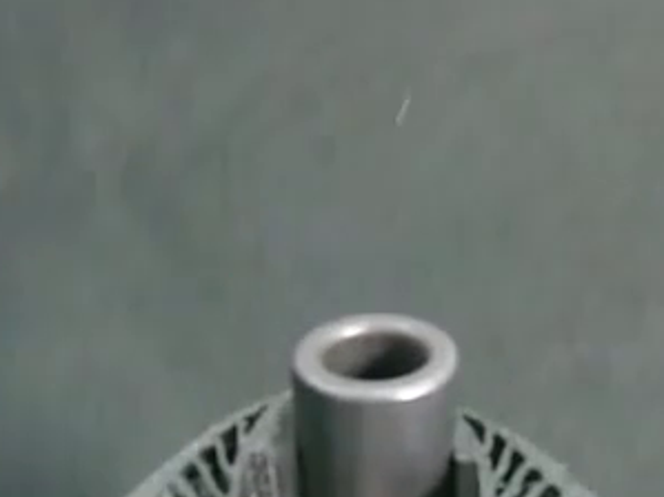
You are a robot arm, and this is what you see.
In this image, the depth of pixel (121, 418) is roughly 19.5 centimetres.
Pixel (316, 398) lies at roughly 11.6 centimetres from the camera.
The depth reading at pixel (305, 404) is 11.8 centimetres.
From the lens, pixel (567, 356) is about 21.2 centimetres away.
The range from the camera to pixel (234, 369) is 20.3 centimetres.
